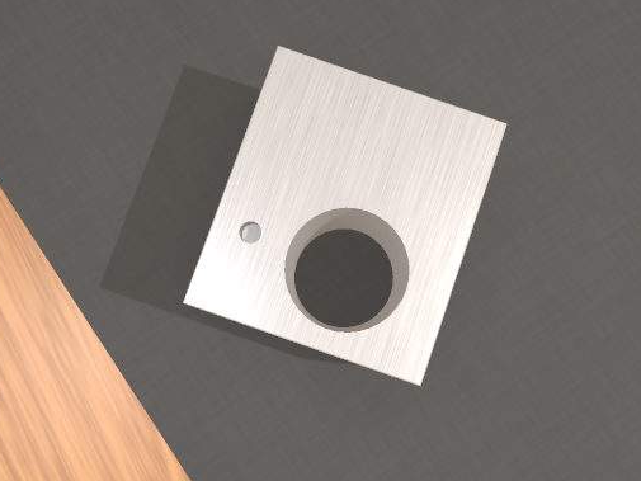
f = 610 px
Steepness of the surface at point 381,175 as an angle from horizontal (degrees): 0°
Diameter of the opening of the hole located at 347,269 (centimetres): 5 centimetres
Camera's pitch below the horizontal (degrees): 83°
